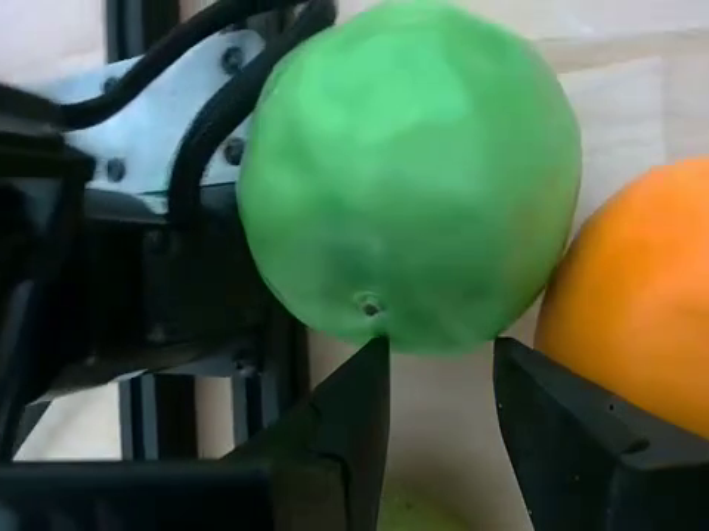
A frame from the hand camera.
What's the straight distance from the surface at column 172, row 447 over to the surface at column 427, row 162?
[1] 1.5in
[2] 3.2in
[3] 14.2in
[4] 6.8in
[4] 6.8in
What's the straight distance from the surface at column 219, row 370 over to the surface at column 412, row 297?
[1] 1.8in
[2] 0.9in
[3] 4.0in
[3] 4.0in
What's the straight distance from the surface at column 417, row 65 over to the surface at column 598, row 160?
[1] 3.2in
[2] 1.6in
[1] 3.2in
